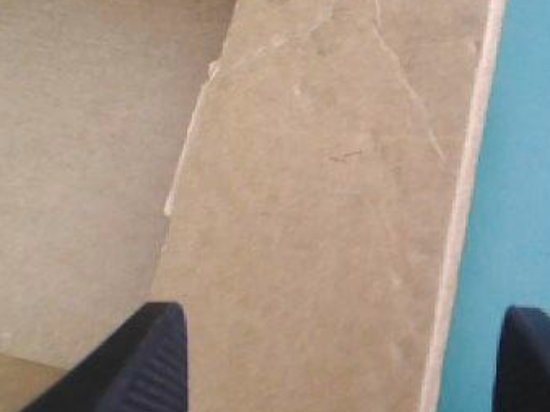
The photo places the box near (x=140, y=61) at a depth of 0.353 metres.
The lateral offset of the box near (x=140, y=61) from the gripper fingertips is 0.086 metres to the left.
